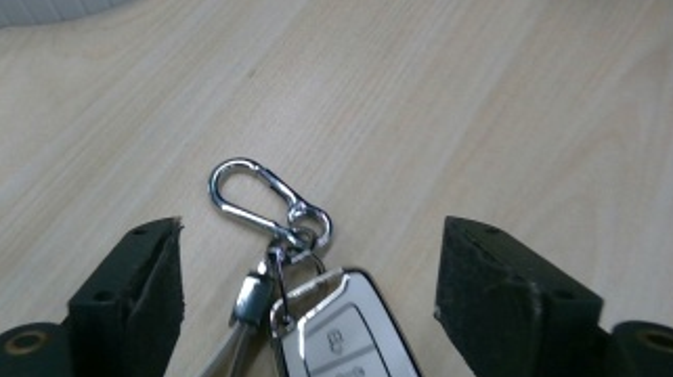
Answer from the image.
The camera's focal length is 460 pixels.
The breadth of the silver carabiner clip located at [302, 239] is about 1.8 centimeters.
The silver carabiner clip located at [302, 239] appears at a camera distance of 15.3 centimeters.
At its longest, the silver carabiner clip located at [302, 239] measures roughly 4.7 centimeters.
